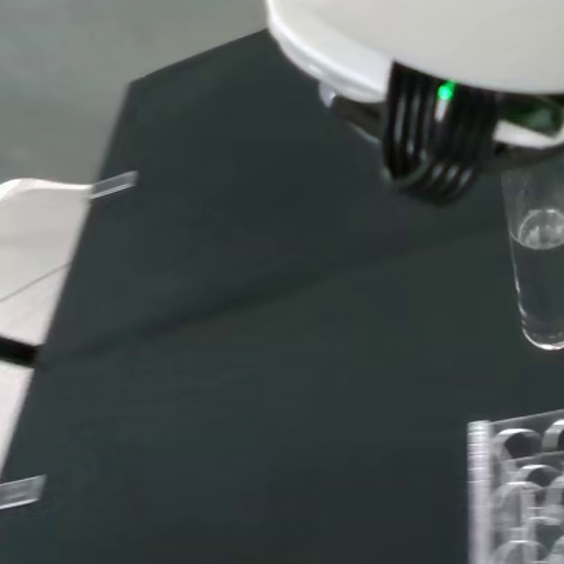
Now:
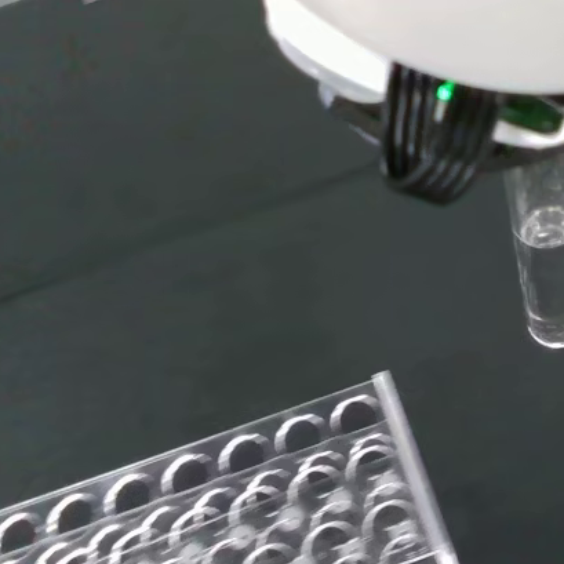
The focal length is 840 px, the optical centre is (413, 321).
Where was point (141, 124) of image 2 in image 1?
out of view
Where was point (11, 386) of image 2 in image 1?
out of view
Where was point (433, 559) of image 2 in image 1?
out of view
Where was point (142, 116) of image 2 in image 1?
out of view
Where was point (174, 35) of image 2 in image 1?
out of view
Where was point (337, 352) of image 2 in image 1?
out of view
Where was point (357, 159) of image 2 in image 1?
out of view
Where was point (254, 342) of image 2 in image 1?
out of view
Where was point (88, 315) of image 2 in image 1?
out of view
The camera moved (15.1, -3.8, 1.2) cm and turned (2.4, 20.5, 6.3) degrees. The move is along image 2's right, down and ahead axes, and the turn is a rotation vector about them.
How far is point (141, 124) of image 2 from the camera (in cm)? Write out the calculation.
Same point in image 1: out of view, so can't triangulate
Depth by eye ≈ 58.5 cm
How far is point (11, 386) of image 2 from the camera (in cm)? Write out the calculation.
Same point in image 1: out of view, so can't triangulate
Depth by eye ≈ 46.8 cm
